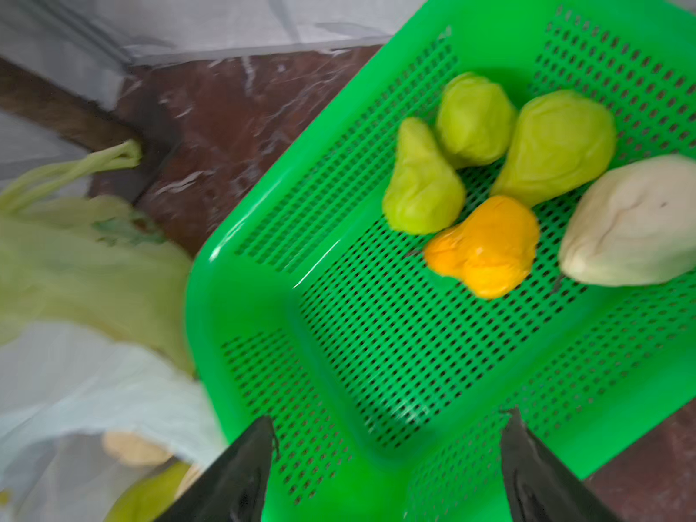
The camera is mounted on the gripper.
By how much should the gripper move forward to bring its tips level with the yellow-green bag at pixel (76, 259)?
16.4 centimeters
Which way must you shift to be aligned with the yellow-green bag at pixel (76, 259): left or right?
left
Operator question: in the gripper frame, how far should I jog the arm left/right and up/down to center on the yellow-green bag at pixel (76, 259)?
left 27.0 centimeters, down 2.4 centimeters
